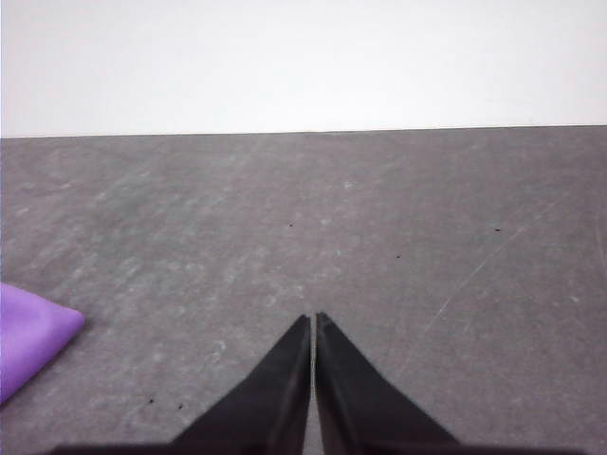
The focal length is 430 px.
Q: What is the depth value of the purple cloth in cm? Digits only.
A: 35.1
